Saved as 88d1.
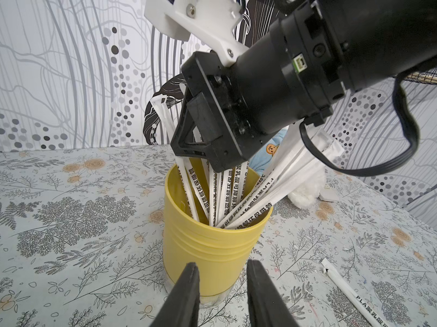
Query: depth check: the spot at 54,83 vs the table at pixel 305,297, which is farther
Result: spot at 54,83
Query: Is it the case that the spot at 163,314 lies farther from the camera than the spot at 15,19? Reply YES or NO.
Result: NO
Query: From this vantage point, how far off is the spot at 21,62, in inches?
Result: 14.2
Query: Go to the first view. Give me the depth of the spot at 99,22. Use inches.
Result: 15.1
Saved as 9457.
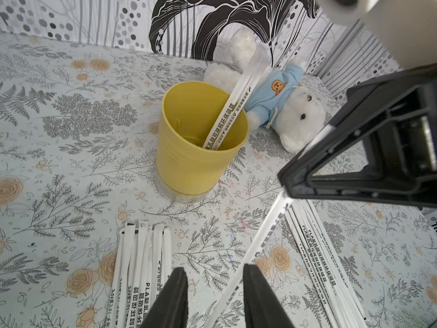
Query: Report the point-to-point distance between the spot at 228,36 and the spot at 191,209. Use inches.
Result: 20.1
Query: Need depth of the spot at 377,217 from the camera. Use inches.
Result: 19.8
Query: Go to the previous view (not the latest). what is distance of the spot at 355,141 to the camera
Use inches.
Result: 26.9
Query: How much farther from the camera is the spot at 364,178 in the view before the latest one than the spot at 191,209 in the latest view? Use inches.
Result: 12.7
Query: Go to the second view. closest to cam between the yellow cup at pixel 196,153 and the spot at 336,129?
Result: spot at 336,129
